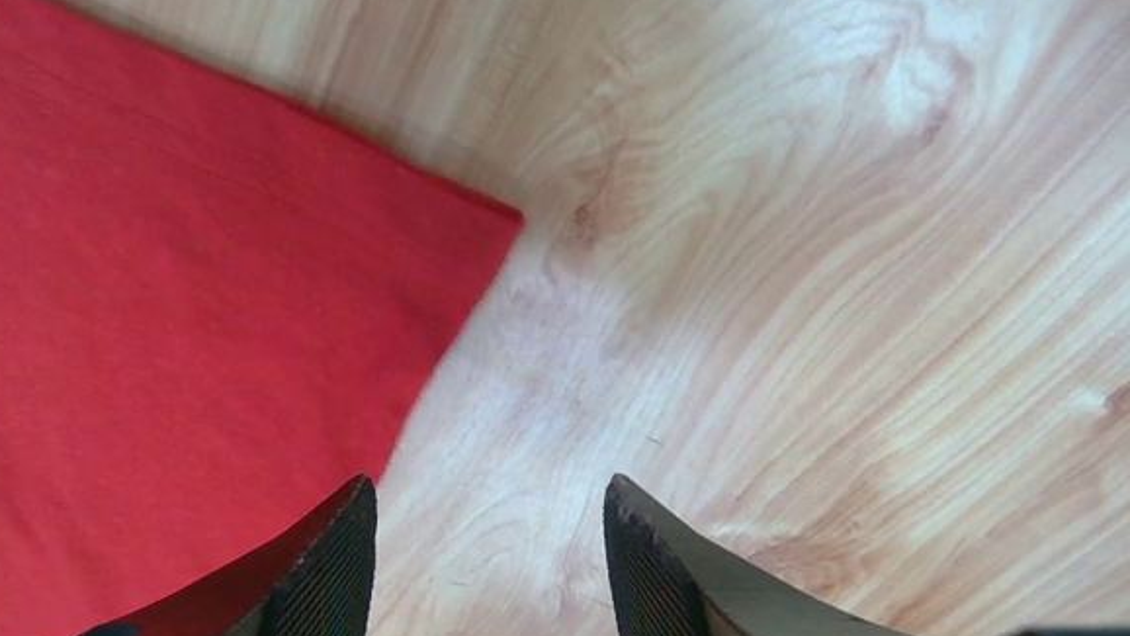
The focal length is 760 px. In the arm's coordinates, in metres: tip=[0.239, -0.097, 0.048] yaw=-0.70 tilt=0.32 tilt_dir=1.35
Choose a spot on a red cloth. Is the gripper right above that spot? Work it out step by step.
Red cloth: pixel (173, 304)
Spot straight below the gripper: (514, 399)
Gap right in the picture ≈ -0.079 m
Gap up in the picture ≈ 0.021 m
Picture right, in the arm's axes = (cos(yaw), sin(yaw)) = (cos(-0.70), sin(-0.70)) = (0.765, -0.644)
Picture up, in the arm's axes = (-sin(yaw), cos(yaw)) = (0.644, 0.765)
Move = gap right * picture right + gap up * picture up = -0.079 * (0.765, -0.644) + 0.021 * (0.644, 0.765) = (-0.047, 0.067) m
New position = tip + move = (0.239, -0.097) + (-0.047, 0.067) = (0.192, -0.030) m
Distance to move = sqrt((-0.047)^2 + 0.067^2) = 0.082 m
Lined up (within 0.02 m)? 0.082 >= 0.02, so no
